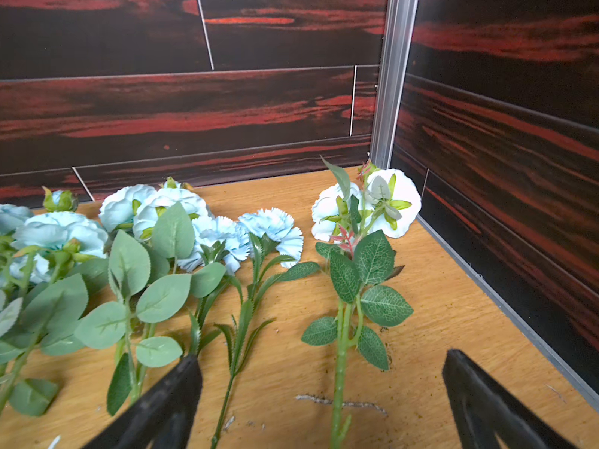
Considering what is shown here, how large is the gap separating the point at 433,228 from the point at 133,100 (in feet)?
1.58

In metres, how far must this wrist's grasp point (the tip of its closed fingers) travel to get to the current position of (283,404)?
0.11

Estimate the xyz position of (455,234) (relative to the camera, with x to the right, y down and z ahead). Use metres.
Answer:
(0.225, 0.014, 0.345)

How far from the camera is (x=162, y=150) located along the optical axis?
0.41m

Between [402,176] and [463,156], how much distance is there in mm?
101

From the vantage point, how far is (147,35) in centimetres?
33.6

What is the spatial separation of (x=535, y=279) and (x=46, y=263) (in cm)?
47.8

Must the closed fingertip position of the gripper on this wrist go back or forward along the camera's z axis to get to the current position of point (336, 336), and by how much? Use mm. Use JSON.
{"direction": "forward", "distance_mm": 87}

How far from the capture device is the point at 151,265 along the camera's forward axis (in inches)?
9.00

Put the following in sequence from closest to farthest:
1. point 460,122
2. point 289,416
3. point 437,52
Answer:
point 289,416
point 460,122
point 437,52

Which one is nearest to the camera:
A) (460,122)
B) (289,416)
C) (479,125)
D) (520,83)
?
(289,416)

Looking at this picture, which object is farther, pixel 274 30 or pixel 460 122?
pixel 274 30

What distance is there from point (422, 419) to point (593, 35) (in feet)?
0.98

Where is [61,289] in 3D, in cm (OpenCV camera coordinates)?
(-20.1, 5.1, 23.0)

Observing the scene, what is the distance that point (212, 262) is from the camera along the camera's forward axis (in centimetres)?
25.0

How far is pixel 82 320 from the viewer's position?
0.22 meters

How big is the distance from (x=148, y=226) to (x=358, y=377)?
9.43 inches

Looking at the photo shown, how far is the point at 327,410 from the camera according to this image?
174 millimetres

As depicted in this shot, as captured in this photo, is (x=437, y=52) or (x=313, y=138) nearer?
(x=437, y=52)

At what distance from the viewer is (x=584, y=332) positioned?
211 millimetres

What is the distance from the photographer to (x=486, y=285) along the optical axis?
302 mm

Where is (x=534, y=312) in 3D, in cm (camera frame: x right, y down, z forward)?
(25.2, 8.8, 25.1)

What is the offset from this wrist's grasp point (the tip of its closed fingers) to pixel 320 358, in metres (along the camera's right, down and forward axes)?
(0.010, 0.051, 0.107)

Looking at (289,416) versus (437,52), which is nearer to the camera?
(289,416)

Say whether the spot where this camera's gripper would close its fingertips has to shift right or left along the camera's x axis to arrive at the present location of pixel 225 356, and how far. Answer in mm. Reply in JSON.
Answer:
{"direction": "left", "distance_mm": 67}

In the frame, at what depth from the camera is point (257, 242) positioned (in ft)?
0.84

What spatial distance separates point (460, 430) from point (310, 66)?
1.401 feet
